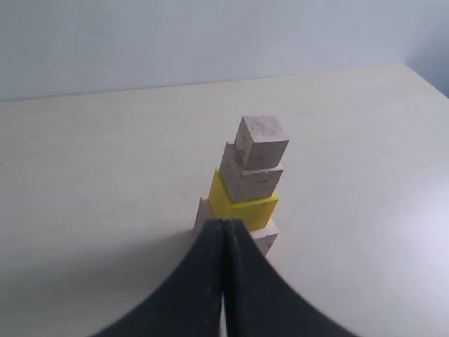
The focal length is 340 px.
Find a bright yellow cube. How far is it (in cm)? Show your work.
Position in the image: (255, 213)
Opposite edges: (210, 190), (270, 215)
Span in the image = sqrt((270 - 210)^2 + (215 - 190)^2) = 65 px
Real span: about 8.1 cm
Depth = focal length * real span / span in the image = 340 * 8.1 / 65 = 42.4 cm
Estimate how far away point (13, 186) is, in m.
0.51
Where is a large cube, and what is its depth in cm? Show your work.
Position in the image: (261, 138)
Opposite edges: (235, 142), (287, 142)
Span in the image = 287 - 235 = 52 px
Real span: about 5.4 cm
Depth = focal length * real span / span in the image = 340 * 5.4 / 52 = 35.3 cm
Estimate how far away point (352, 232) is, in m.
0.57
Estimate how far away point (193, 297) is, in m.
0.07
